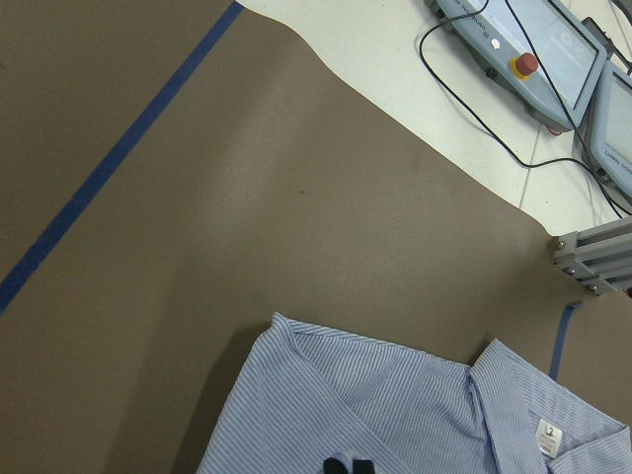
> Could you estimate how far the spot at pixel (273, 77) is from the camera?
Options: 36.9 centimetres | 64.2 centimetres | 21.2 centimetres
36.9 centimetres
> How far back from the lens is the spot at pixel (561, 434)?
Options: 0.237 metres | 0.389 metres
0.389 metres
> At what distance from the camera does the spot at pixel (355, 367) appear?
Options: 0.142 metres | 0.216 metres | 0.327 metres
0.327 metres
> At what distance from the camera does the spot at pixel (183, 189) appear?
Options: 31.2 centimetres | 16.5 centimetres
31.2 centimetres
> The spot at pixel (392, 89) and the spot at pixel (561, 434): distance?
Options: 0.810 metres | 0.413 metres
0.413 metres
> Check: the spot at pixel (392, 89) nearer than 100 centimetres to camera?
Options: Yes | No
Yes
